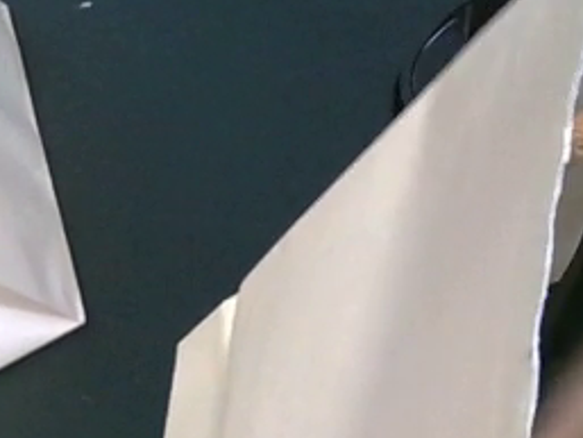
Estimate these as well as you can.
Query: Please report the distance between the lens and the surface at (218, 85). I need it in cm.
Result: 54 cm
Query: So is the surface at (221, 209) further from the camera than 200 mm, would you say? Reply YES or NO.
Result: YES
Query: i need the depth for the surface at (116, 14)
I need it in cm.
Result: 62 cm
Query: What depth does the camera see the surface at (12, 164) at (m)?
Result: 0.53 m
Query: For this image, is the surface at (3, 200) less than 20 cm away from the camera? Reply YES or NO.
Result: NO
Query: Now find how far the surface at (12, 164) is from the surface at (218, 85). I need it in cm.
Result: 12 cm
